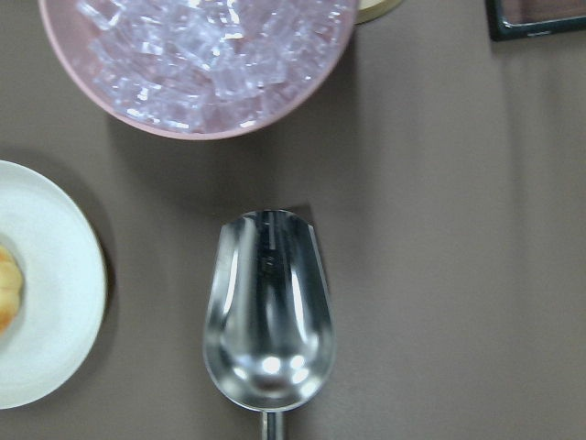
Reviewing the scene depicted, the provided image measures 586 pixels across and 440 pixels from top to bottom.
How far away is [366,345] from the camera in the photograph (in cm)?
33.1

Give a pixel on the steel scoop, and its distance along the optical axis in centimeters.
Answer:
(268, 312), 30.6 centimeters

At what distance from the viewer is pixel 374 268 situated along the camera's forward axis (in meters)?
0.33

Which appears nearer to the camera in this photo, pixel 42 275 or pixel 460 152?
pixel 460 152

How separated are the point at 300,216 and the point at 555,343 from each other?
218 millimetres

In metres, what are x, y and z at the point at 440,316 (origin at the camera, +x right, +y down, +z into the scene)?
(0.114, 0.076, 0.329)

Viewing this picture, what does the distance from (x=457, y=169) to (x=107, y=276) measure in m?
0.30

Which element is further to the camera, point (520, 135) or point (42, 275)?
point (42, 275)

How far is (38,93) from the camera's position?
0.36 m

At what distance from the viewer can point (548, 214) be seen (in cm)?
32.3

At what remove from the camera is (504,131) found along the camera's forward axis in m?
0.33

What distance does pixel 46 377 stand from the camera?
1.158ft

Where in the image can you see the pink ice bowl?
(183, 129)

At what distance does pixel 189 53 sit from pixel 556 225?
0.30m

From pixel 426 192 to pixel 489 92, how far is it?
0.09m

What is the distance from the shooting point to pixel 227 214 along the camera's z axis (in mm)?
343

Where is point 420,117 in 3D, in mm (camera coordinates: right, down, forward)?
(99, -79, 330)

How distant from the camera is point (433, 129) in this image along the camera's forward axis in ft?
1.08
